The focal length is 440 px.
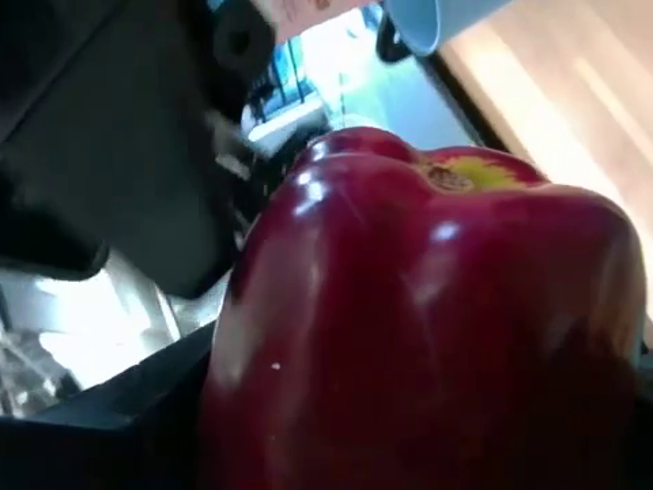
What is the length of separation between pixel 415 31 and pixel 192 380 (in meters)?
0.33

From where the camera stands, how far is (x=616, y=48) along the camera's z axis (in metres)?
0.29

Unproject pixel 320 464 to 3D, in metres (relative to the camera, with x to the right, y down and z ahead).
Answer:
(-0.001, 0.031, 0.061)

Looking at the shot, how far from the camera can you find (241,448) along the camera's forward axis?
0.217 ft

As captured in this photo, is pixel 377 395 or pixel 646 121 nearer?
pixel 377 395

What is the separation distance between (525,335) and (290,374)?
0.107ft

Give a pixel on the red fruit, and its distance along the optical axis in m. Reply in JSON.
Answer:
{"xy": [425, 313], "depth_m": 0.058}

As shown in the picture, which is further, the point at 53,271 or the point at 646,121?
the point at 646,121

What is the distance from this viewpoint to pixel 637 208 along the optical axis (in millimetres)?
345

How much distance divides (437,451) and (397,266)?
1.02 inches

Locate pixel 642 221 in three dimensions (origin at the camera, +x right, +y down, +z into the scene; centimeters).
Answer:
(25.2, -1.9, 34.4)

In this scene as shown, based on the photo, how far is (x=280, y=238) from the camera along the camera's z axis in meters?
0.07

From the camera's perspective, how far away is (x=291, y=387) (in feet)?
0.20

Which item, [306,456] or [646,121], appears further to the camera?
[646,121]

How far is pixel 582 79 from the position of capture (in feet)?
1.08

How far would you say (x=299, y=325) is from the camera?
2.42 inches

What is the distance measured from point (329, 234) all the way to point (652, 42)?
31.0 cm

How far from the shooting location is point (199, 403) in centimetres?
7.5
